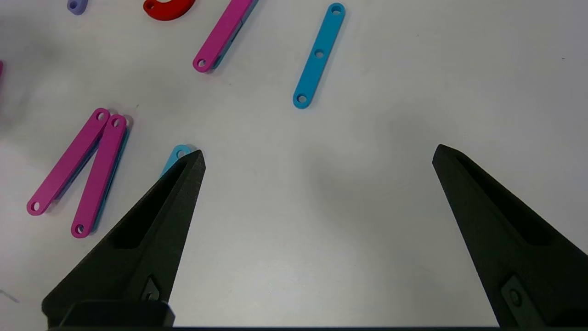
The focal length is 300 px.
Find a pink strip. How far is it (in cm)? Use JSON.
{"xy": [86, 138], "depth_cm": 30.9}
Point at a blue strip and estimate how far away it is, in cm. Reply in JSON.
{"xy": [309, 81], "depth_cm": 29.6}
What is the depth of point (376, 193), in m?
0.277
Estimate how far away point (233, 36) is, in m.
0.319
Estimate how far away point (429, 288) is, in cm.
25.7
